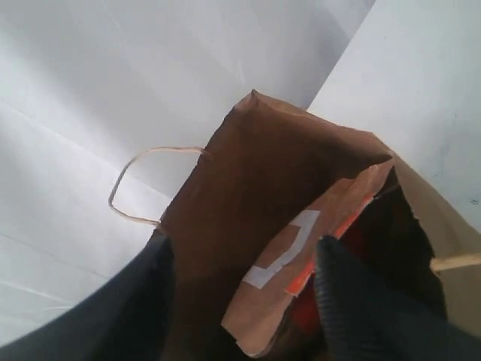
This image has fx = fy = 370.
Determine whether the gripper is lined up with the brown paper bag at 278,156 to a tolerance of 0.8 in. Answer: No.
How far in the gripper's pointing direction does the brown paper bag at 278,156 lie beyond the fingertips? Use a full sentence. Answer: The forward offset of the brown paper bag at 278,156 from the gripper's fingertips along the gripper's pointing direction is 20.9 cm.
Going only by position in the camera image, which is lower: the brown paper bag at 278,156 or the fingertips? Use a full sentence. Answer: The fingertips are lower in the camera image.
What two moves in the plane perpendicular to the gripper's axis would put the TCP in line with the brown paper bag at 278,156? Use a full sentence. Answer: Aligning the claw with the brown paper bag at 278,156 in the gripper frame takes 3.3 cm to the right and 3.7 cm down.
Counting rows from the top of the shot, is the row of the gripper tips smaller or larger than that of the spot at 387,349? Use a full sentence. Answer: The row number is smaller for the gripper tips.
